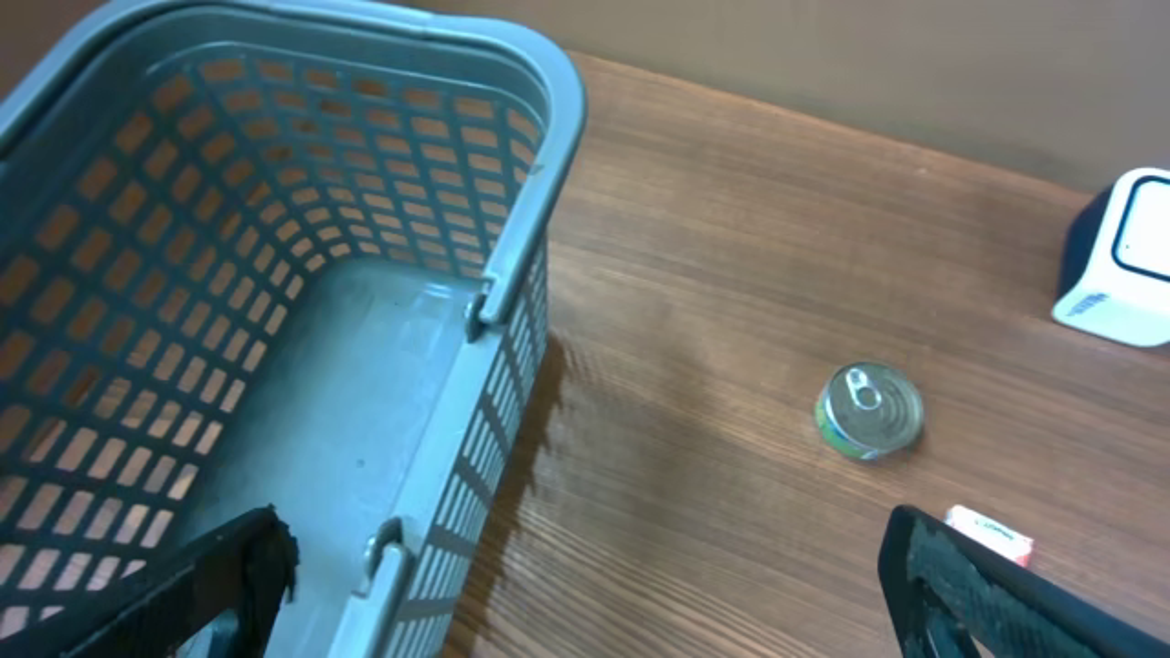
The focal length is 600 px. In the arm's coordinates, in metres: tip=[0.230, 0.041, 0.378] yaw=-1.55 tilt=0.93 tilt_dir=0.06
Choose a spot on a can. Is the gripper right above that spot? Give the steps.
Can: at (867, 413)
Where the gripper would land: (607, 611)
Error right in the picture ≈ 0.210 m
Error up in the picture ≈ 0.143 m
Picture right, in the arm's axes = (cos(yaw), sin(yaw)) = (cos(-1.55), sin(-1.55)) = (0.021, -1.000)
Picture up, in the arm's axes = (-sin(yaw), cos(yaw)) = (1.000, 0.021)
Move = error right × picture right + error up × picture up = 0.210 × (0.021, -1.000) + 0.143 × (1.000, 0.021) = (0.147, -0.207) m
Target = tip + move = (0.230, 0.041) + (0.147, -0.207) = (0.377, -0.166) m
Length of the move = √(0.147² + (-0.207)²) = 0.254 m
Lined up (within 0.02 m)? 0.254 ≥ 0.02, so no
